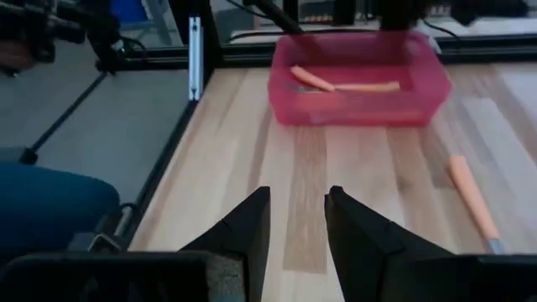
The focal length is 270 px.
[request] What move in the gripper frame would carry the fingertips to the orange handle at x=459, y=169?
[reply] Right 9.0 inches, down 3.3 inches and forward 8.6 inches.
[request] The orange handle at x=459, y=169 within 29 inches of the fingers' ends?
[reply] Yes.
